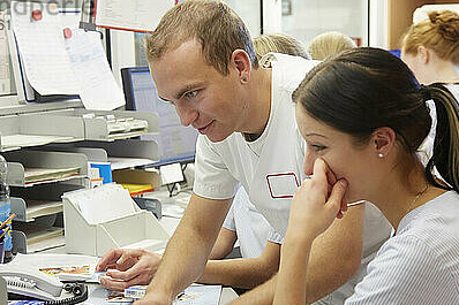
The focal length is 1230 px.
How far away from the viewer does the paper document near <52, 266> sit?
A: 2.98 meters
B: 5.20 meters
A
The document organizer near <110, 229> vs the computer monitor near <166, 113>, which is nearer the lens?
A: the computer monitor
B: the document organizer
B
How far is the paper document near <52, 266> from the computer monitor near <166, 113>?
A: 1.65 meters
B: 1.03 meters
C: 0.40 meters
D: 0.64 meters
B
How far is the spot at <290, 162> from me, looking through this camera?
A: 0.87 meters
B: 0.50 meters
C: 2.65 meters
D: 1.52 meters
C
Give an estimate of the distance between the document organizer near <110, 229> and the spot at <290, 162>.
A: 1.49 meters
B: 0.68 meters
B
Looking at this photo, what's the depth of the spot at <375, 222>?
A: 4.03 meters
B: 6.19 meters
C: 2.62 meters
C
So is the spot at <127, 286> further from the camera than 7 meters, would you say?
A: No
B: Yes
A
